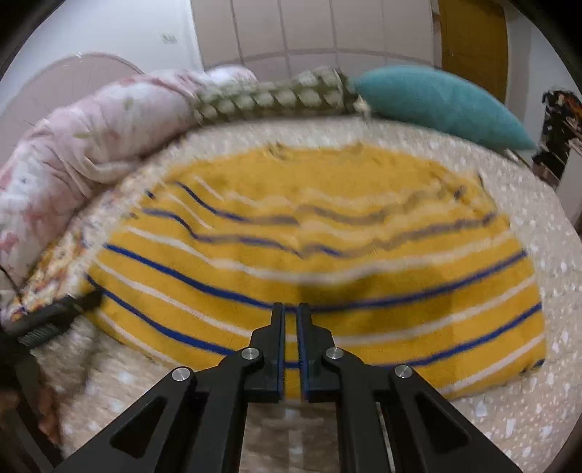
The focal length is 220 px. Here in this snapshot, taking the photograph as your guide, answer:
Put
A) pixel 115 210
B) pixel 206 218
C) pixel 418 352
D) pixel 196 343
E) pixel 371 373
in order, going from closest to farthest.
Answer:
1. pixel 371 373
2. pixel 418 352
3. pixel 196 343
4. pixel 206 218
5. pixel 115 210

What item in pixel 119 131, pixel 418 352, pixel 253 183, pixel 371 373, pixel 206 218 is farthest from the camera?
pixel 119 131

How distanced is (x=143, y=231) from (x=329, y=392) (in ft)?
0.569

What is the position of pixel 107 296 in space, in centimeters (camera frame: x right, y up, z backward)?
(-15.5, -4.0, -14.3)

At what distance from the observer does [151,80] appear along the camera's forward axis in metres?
0.382

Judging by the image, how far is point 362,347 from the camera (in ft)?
0.336

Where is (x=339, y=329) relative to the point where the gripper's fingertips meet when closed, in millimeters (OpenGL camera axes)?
(26, -5, 19)

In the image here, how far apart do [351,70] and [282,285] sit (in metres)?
2.074

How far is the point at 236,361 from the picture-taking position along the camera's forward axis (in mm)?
72

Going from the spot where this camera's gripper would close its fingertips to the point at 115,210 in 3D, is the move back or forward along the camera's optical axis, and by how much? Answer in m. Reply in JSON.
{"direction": "forward", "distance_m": 0.157}

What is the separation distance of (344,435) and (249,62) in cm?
231.0

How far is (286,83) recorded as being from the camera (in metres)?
0.397

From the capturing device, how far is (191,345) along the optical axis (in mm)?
113

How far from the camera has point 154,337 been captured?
12.1 centimetres

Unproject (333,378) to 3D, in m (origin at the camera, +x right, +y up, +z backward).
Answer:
(0.016, -0.045, -0.067)

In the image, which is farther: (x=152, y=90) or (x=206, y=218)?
(x=152, y=90)

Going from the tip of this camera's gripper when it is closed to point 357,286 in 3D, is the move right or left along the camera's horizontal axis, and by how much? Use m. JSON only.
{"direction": "right", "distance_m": 0.036}

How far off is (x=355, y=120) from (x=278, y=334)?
44.7cm

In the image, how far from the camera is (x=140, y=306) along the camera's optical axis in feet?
0.426

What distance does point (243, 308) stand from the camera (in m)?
0.121

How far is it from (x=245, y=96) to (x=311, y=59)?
5.333ft

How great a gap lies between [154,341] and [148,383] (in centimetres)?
3.6

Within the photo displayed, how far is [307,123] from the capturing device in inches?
16.25

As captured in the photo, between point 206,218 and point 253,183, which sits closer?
point 206,218

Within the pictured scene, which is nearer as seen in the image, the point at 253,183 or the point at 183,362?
the point at 183,362

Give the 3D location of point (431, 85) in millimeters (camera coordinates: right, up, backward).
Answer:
(280, 320, -276)

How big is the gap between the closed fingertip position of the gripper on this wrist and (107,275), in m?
0.163
